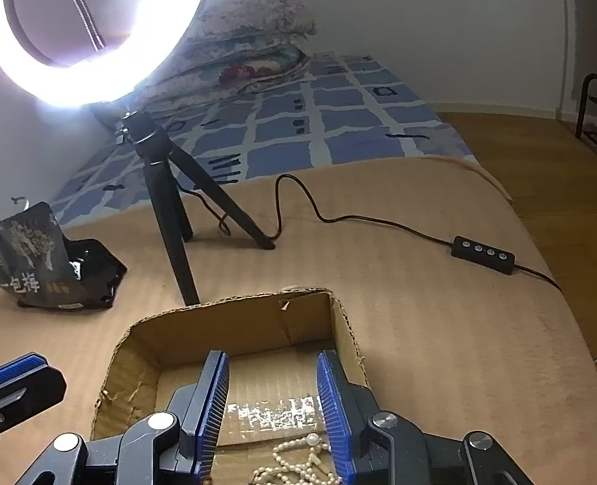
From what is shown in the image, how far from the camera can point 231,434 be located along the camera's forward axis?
0.200 m

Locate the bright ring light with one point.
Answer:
[95, 11]

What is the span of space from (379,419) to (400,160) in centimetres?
44.2

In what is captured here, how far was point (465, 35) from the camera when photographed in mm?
1143

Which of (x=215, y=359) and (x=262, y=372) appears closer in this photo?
(x=215, y=359)

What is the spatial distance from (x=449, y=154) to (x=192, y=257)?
1.362ft

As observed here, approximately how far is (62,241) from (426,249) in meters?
0.380

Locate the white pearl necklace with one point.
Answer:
[298, 471]

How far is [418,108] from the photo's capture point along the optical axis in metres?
0.661

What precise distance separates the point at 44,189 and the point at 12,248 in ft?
1.817

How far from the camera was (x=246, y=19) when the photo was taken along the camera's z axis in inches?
30.19

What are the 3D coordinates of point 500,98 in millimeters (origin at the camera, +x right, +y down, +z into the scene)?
(1066, -781, 1336)

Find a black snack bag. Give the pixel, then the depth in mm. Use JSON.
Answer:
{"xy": [42, 257], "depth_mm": 294}

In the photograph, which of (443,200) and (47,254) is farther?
(443,200)

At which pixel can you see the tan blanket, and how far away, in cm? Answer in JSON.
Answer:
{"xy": [437, 347], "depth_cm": 23.5}

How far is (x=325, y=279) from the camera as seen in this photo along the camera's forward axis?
1.026ft

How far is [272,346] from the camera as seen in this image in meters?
0.250

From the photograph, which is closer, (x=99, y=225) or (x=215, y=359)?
(x=215, y=359)

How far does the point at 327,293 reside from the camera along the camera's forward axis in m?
0.216

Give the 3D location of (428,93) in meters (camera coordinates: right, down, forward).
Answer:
(0.640, -0.734, 1.374)

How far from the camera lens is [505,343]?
0.733ft
